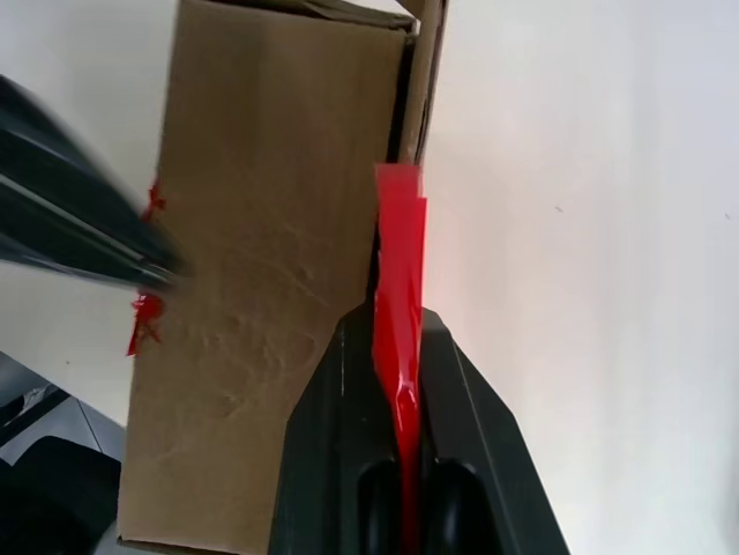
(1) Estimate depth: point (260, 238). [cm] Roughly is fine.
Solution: roughly 10 centimetres
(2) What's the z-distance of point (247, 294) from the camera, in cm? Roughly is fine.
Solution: roughly 10 centimetres
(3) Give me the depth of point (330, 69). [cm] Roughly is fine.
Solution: roughly 10 centimetres
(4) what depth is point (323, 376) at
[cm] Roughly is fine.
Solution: roughly 7 centimetres
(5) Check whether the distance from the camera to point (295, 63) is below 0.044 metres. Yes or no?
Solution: no
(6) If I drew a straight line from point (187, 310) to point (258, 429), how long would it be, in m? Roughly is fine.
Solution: roughly 0.03 metres
